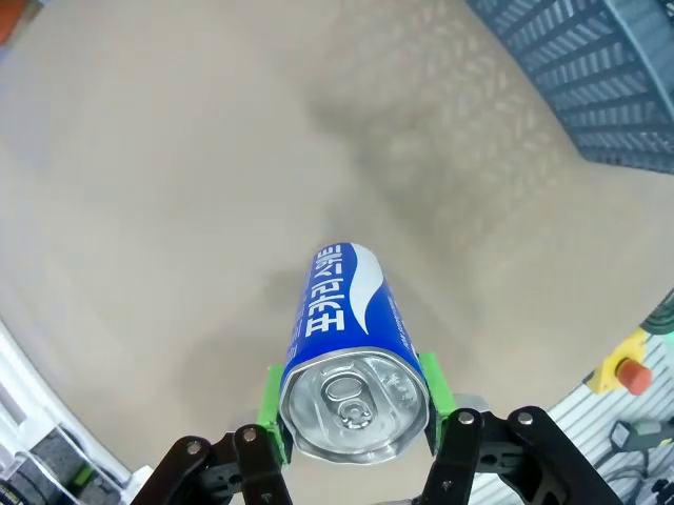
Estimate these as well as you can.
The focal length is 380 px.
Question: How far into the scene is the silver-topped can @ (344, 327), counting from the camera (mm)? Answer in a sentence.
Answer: The distance between the lens and the silver-topped can @ (344, 327) is 125 mm.

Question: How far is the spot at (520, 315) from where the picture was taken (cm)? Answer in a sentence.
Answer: From the viewpoint of this photo, the spot at (520, 315) is 28.0 cm away.

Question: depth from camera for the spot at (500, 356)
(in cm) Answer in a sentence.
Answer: From the viewpoint of this photo, the spot at (500, 356) is 28.8 cm away.

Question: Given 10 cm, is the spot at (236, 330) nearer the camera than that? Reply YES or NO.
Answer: NO

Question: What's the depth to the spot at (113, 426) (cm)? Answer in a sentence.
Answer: The estimated depth of the spot at (113, 426) from the camera is 30.5 cm.

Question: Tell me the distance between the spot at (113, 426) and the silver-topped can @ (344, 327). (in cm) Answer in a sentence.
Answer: The segment joining the spot at (113, 426) and the silver-topped can @ (344, 327) has a length of 31.9 cm.

